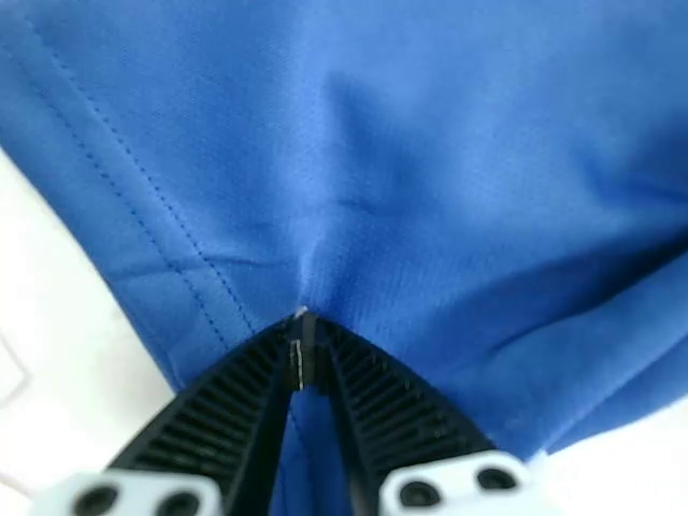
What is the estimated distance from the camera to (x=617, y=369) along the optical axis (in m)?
0.121

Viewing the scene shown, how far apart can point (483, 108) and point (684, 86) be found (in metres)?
0.049

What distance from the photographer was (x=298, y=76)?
11.1 centimetres

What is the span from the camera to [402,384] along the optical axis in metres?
0.096

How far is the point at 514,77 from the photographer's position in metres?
0.116

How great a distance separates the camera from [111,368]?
12.5 centimetres

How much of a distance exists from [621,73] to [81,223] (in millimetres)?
132

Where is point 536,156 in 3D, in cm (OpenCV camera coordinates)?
(5.0, -2.3, 11.9)

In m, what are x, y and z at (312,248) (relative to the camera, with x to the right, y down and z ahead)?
(-0.005, -0.001, 0.123)

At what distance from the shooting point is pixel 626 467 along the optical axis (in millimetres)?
131

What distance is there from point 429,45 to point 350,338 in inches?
2.72

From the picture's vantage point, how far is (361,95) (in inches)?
4.45

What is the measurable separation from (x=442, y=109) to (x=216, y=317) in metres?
0.074

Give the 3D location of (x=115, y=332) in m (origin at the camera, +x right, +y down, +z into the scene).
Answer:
(-0.054, 0.020, 0.121)

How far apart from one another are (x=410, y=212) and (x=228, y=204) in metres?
0.044

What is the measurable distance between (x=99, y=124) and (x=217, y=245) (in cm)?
3.8

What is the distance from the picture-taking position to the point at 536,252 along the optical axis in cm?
12.6

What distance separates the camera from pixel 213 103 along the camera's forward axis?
0.112m
